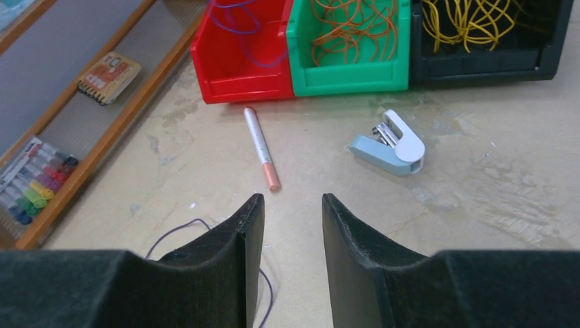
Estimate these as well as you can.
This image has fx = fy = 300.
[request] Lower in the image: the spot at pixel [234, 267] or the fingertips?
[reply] The spot at pixel [234, 267] is lower in the image.
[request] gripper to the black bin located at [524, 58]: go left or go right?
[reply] I'm going with right.
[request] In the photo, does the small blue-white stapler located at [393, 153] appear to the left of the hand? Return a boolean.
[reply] false
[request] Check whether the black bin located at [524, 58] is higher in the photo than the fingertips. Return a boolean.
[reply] True.
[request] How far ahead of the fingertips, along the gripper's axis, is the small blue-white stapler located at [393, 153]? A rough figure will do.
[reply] 10 cm ahead.
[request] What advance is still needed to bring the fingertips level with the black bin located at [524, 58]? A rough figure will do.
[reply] The black bin located at [524, 58]: 16 cm.
